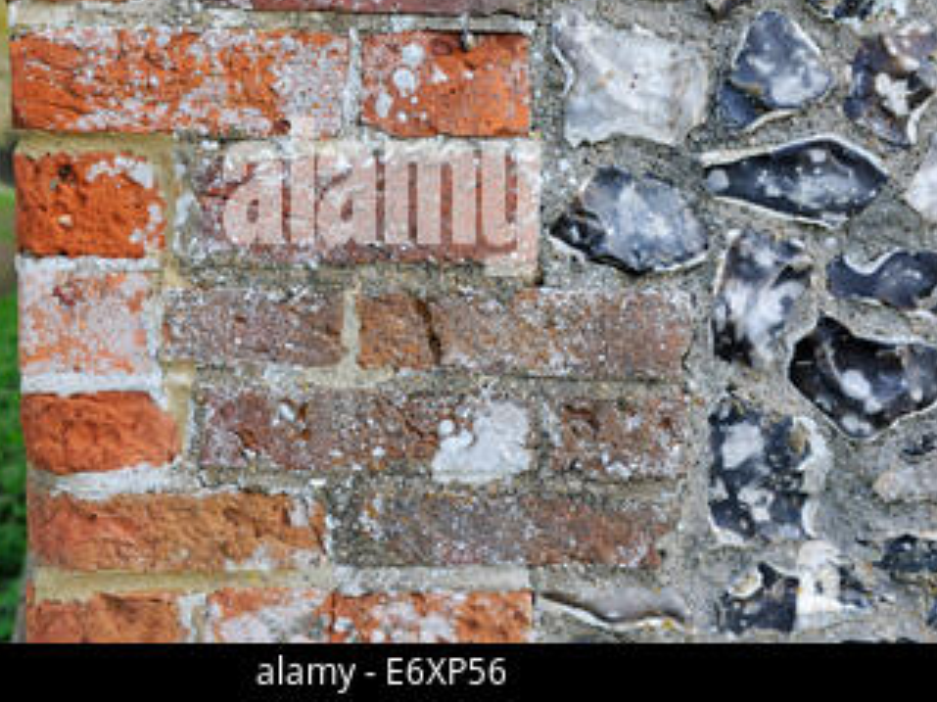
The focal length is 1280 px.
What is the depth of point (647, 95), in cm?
82.1
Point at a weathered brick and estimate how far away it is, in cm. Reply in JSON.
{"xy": [365, 204], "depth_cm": 80.0}
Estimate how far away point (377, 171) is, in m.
0.797
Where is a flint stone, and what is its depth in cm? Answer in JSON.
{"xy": [929, 280], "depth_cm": 84.2}
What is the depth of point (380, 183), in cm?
79.9
